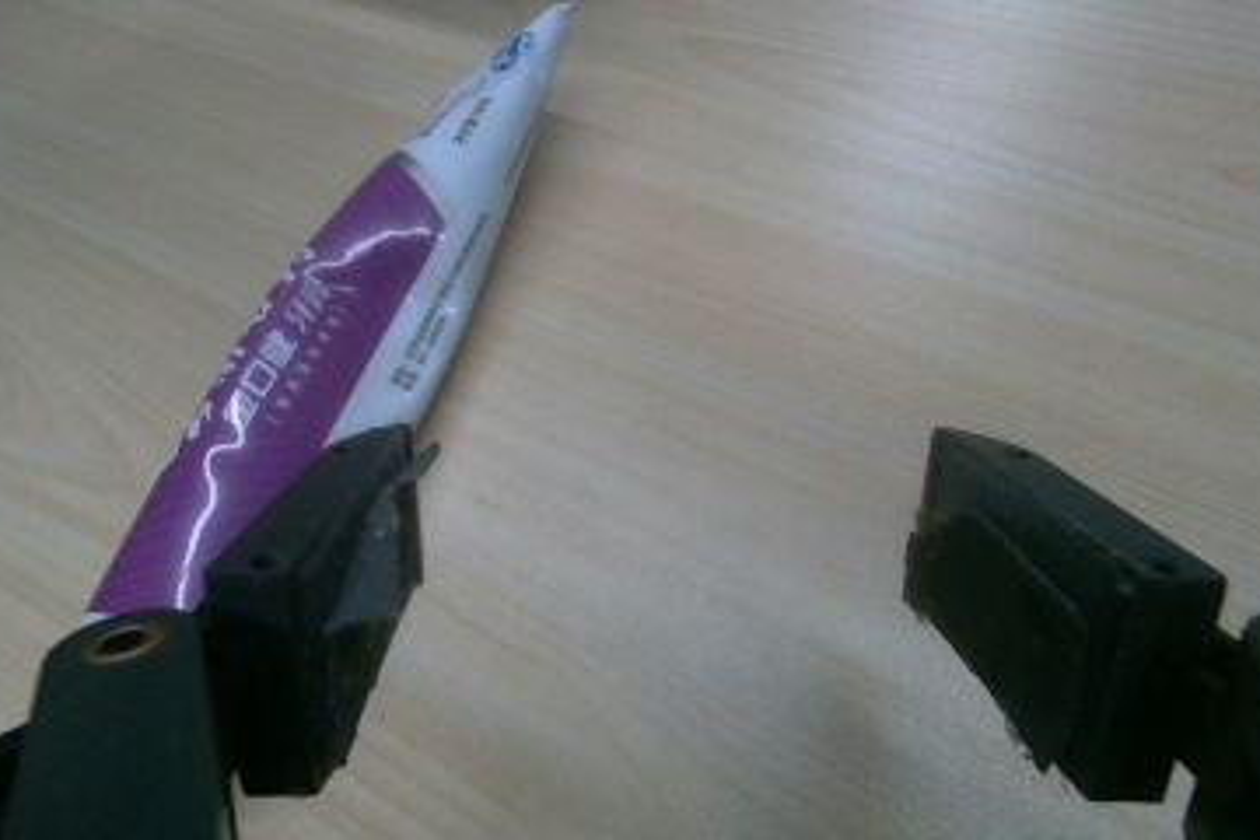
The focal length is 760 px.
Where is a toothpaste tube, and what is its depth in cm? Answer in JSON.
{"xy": [337, 362], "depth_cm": 14.4}
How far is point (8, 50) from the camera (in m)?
0.269
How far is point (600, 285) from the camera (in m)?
0.182
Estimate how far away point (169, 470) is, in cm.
13.0
